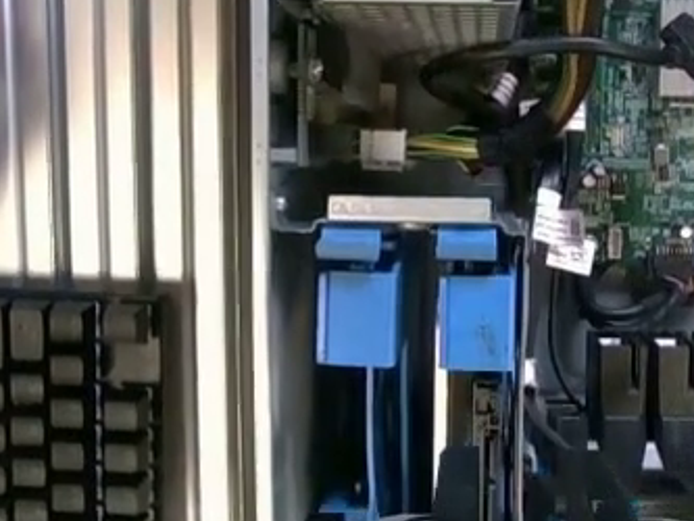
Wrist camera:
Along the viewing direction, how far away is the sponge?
I can't spot any sponge.
Estimate depth: the point at (188, 155).
0.393 metres
Using depth, how far is the point at (509, 324) from the black keyboard at (26, 465)?
0.258 metres
